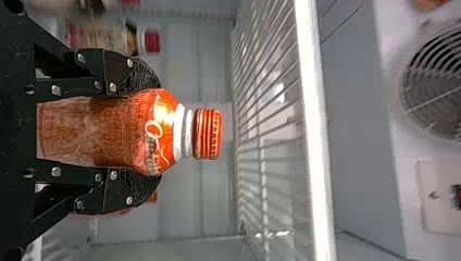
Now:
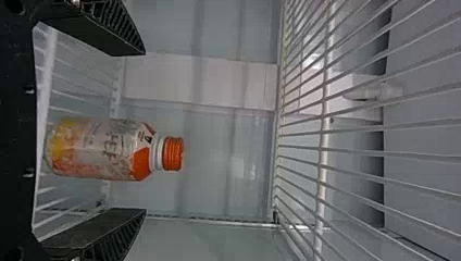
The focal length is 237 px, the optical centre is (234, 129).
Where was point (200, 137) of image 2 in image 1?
[174, 169]
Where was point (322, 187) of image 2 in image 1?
[264, 203]
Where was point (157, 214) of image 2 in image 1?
[141, 240]
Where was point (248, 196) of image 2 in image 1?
[219, 214]
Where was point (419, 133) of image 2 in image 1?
[344, 147]
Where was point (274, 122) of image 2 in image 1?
[234, 150]
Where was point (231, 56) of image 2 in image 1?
[193, 98]
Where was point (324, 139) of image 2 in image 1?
[262, 165]
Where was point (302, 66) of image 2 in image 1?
[249, 105]
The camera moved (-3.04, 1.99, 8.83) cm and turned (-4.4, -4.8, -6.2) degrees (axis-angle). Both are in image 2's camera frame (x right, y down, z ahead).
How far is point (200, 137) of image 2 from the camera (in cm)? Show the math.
Match in image 1: (174, 169)
Lens distortion: small
Corrected for the turn = (174, 169) rotated by (4.4, 4.8, 6.2) degrees = (192, 145)
Parallax in x = 192 − 200 = -8 px, too small to triangulate
Depth by eye ≈ 41.8 cm
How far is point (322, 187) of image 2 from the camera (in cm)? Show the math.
Match in image 1: (264, 203)
Lens distortion: small
Corrected for the turn = (264, 203) rotated by (4.4, 4.8, 6.2) degrees = (276, 188)
Parallax in x = 276 − 322 = -46 px
Pixels from centre = 276 − 234 = 42 px
Depth = (focal length × move right − pixels from centre × move ahead) ÷ parallax = (237 × (-3.04) − 42 × 8.83) ÷ (-46) = (-720.48 − 370.86) ÷ (-46) = -1091.34 ÷ (-46) = 23.7 cm
